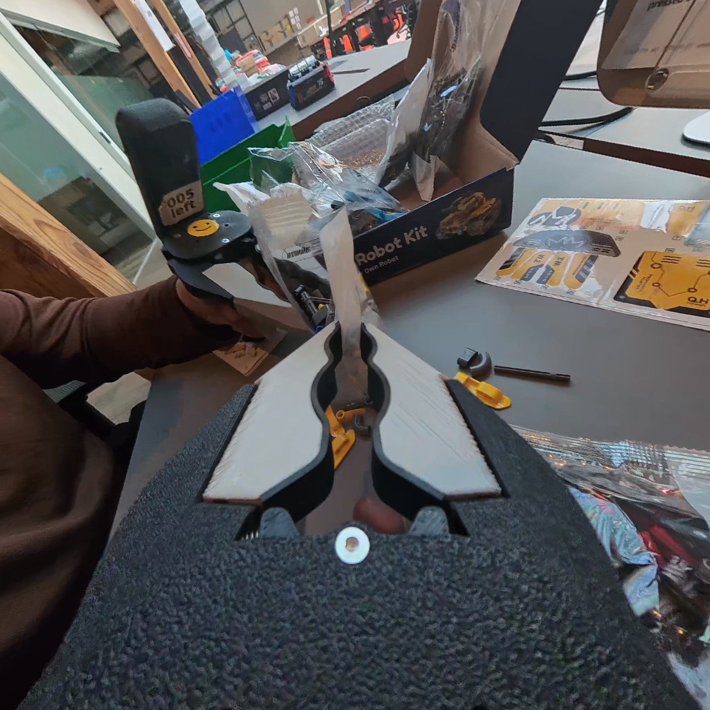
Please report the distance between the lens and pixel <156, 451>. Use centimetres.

30.2 cm

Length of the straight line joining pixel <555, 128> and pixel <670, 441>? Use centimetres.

40.9 cm

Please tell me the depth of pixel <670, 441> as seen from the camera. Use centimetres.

15.1 cm

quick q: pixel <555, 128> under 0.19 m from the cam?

no

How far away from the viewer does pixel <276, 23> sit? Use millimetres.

4949 mm

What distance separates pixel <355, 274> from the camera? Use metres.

0.126 m

